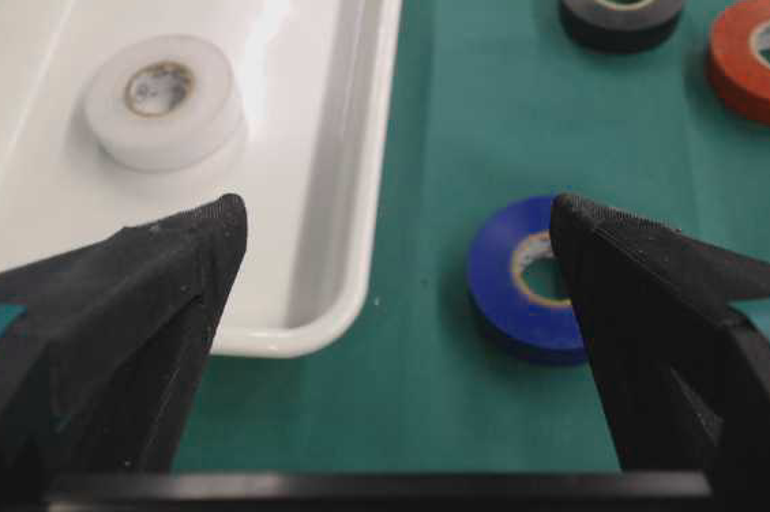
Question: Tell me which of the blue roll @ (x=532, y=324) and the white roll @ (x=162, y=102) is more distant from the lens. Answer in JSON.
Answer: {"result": "white roll"}

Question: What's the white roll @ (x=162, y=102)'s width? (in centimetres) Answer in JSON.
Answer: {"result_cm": 7.4}

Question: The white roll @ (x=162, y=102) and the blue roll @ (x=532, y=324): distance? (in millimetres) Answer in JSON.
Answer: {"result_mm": 220}

